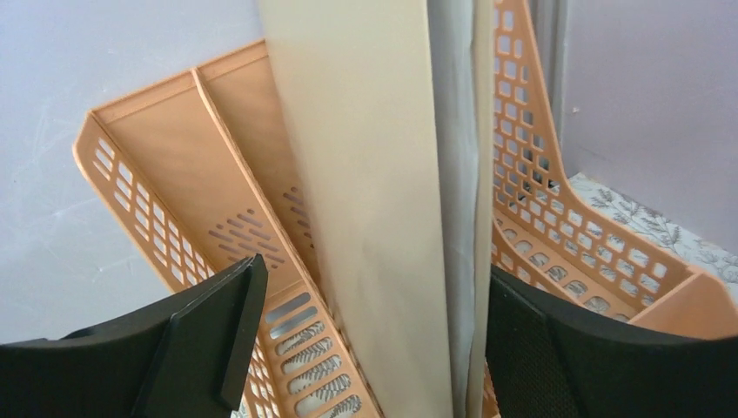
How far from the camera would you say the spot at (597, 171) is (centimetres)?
Approx. 45.8 cm
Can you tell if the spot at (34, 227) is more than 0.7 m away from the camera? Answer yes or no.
No
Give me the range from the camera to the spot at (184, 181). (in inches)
Approx. 12.8 in
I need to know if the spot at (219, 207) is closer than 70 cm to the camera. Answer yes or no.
Yes
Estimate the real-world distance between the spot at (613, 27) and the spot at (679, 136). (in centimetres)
Approx. 11.9 cm
